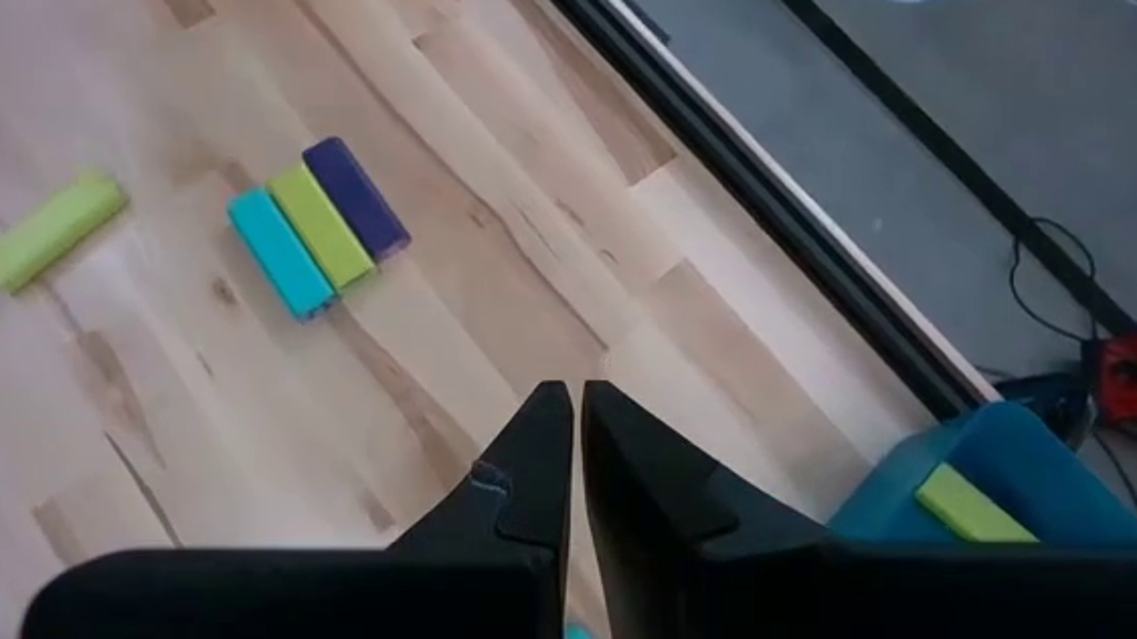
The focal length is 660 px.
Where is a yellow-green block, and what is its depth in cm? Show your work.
Position in the image: (9, 263)
Edge pixels: (34, 212), (64, 252)
Size in pixels = sqrt((64 - 34)**2 + (252 - 212)**2) = 50 px
True size ~ 2.7 cm
Distance = focal length * true size / size in pixels = 660 * 2.7 / 50 = 35.6 cm
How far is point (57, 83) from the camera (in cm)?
38.3
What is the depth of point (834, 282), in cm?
38.6
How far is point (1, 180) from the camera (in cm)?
36.0
